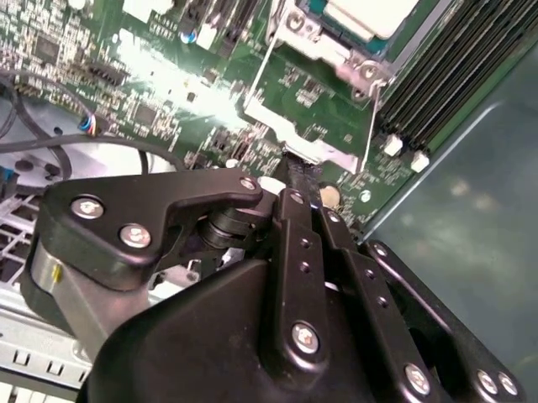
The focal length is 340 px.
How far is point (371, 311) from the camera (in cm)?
7.8
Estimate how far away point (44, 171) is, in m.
0.23
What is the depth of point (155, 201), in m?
0.08
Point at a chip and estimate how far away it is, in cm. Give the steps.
Position in the image: (47, 49)
Endpoints: (36, 46), (58, 54)
Span in the image = sqrt((58 - 36)^2 + (54 - 46)^2) = 23 px
Real span: about 1.2 cm
Distance from the camera = focal length * real span / span in the image = 340 * 1.2 / 23 = 17.7 cm
